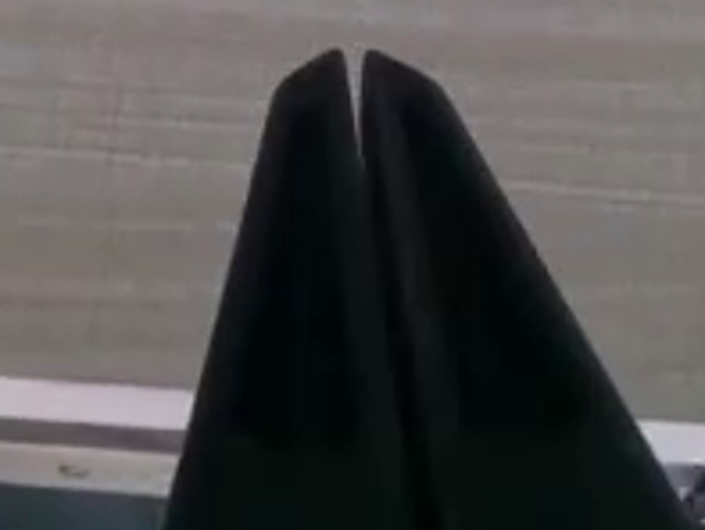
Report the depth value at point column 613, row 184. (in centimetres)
34.1 cm
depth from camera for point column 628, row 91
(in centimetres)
35.4 cm
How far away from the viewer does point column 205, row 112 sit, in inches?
13.2 in
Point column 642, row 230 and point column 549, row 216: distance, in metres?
0.026 m
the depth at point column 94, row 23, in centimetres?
34.5 cm
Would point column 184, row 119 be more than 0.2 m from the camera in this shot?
yes
